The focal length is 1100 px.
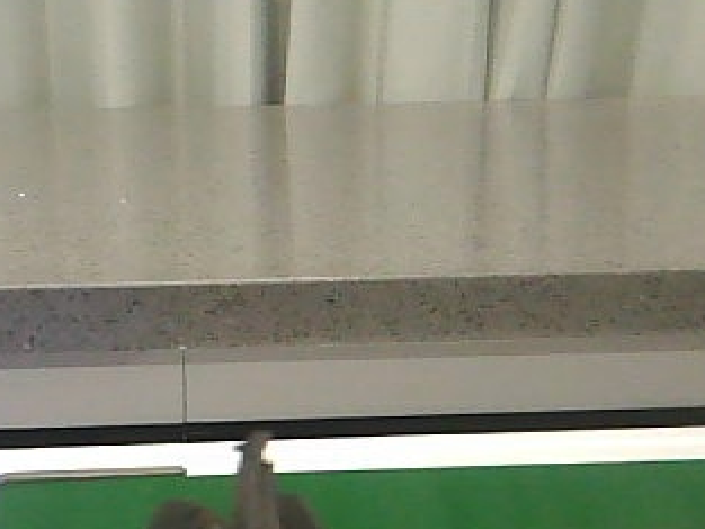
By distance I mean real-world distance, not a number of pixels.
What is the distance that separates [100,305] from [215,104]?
59.8cm

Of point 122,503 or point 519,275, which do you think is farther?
point 519,275

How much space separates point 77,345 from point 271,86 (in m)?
0.635

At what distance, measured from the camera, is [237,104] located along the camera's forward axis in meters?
1.147

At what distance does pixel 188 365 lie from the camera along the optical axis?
1.982 feet

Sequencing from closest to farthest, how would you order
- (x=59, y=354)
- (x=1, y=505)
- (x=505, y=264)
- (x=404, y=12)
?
(x=1, y=505), (x=59, y=354), (x=505, y=264), (x=404, y=12)

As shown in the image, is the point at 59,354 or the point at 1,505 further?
the point at 59,354

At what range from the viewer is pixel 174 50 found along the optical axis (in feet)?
3.757

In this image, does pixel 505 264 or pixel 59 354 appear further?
pixel 505 264

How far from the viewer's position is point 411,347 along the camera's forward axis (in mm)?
618

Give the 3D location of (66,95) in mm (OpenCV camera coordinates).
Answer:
(-299, -178, 1142)

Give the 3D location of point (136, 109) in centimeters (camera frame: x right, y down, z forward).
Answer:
(-22.4, -16.1, 113.5)

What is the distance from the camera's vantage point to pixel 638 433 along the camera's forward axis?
0.647 m

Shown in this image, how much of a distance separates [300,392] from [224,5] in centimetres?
61.1

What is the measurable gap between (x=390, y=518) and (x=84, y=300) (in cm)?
24.2

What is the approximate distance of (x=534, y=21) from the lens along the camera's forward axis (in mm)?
1159

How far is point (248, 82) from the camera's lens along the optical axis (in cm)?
114.0

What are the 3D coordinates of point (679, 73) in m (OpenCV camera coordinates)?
(0.335, -0.197, 1.209)

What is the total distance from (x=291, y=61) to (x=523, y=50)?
23.6 centimetres

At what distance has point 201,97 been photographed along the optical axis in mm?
1150

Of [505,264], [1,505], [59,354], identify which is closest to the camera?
[1,505]

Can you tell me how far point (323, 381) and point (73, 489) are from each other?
0.218 m

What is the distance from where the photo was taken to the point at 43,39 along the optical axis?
1.133 m
